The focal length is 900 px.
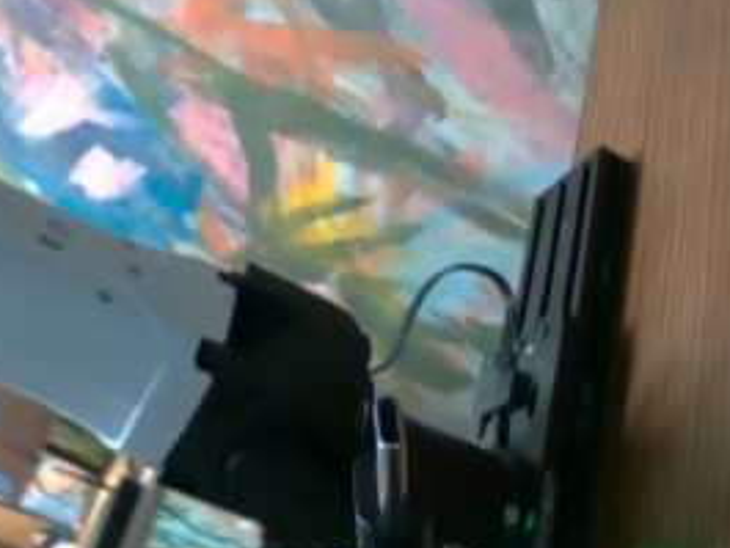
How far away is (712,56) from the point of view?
440 mm

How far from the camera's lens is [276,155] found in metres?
1.164

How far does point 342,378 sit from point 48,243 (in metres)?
0.110

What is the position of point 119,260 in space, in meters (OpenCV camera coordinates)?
(-0.083, -0.004, 0.304)

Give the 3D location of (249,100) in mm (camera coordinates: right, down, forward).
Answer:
(-140, -209, 1091)

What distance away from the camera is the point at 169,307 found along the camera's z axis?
0.301 meters

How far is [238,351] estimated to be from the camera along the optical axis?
1.005 ft

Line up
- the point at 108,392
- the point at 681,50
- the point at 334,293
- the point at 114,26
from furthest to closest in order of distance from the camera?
1. the point at 334,293
2. the point at 114,26
3. the point at 681,50
4. the point at 108,392

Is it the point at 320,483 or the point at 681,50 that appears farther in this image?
the point at 681,50

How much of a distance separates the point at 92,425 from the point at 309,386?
0.074m

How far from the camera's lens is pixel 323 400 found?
311 mm

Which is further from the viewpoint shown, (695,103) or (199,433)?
(695,103)

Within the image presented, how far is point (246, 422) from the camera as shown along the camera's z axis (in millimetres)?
302

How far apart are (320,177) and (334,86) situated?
0.572 feet

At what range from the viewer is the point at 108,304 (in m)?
0.291

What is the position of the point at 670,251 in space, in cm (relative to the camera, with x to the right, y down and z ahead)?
(13.5, -1.0, 39.5)

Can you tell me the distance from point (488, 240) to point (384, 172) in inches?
6.65

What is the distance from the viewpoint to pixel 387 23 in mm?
933

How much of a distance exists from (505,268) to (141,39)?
1.801ft

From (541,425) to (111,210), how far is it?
3.628ft

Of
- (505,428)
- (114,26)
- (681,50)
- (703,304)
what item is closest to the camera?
(703,304)

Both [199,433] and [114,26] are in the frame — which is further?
[114,26]

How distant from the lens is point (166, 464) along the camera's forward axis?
0.300 m
